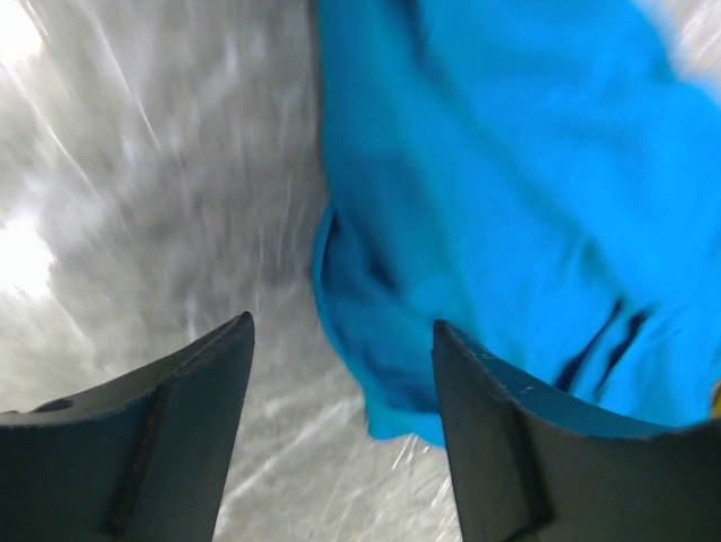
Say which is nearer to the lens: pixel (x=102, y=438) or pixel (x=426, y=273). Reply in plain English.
Pixel (x=102, y=438) is in front.
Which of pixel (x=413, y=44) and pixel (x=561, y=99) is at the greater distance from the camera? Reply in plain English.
The more distant is pixel (x=561, y=99).
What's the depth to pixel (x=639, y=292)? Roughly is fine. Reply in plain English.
276 millimeters or so.
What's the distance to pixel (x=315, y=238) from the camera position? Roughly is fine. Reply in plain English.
Pixel (x=315, y=238) sits about 170 millimeters away.
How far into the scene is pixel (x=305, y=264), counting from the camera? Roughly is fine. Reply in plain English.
Its depth is about 173 millimeters.
